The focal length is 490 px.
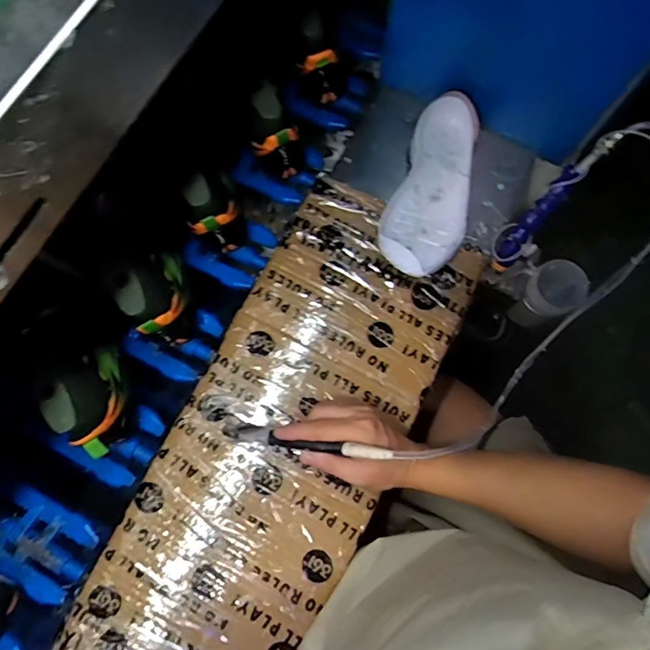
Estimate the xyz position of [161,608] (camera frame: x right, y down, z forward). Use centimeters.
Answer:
(-16.8, 29.2, 50.1)

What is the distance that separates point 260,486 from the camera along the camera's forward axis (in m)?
0.535

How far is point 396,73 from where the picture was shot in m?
0.895

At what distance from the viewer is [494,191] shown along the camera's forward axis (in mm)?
652

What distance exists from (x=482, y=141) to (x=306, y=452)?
468 millimetres

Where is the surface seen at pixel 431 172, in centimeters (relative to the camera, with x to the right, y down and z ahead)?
(13.5, -19.4, 61.8)

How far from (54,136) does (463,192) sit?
48.8 centimetres

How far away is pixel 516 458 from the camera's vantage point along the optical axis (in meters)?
0.476

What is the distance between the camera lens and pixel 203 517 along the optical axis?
0.523 m

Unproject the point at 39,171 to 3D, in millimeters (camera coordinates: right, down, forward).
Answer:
(-155, -84, 265)

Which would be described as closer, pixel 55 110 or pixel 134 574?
pixel 55 110

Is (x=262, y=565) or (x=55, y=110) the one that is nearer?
(x=55, y=110)

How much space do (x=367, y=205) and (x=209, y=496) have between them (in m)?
0.397

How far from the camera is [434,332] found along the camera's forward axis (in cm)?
59.0

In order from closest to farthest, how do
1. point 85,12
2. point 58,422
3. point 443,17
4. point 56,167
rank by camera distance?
point 85,12, point 56,167, point 58,422, point 443,17

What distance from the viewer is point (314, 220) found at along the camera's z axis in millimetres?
616

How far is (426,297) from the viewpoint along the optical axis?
60.0 centimetres

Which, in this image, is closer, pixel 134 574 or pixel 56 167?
pixel 56 167

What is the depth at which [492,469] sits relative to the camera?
47.7 centimetres

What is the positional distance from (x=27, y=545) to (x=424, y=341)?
1.663ft

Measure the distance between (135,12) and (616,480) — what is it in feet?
1.659

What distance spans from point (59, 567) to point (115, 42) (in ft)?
1.758

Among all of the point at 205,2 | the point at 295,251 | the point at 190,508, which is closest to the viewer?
the point at 205,2
